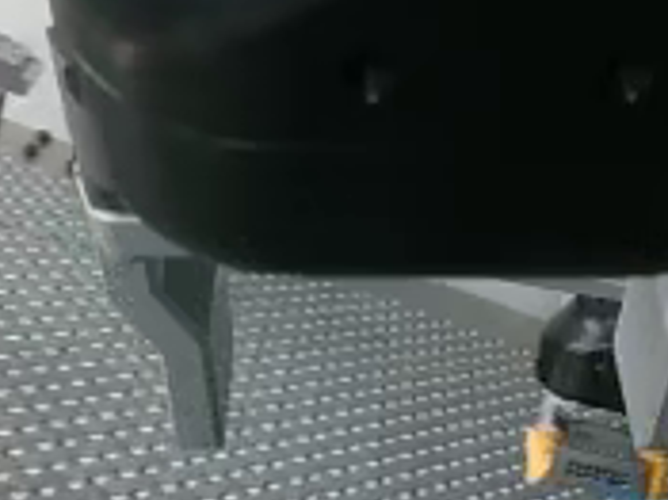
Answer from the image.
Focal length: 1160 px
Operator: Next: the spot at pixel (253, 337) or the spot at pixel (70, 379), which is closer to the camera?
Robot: the spot at pixel (70, 379)
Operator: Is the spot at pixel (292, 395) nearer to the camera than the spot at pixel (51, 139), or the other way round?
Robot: the spot at pixel (292, 395)
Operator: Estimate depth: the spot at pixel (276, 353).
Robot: approx. 69.2 cm
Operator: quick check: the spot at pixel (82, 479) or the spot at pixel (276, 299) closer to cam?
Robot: the spot at pixel (82, 479)
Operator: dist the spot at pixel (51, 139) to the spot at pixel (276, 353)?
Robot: approx. 26.8 cm
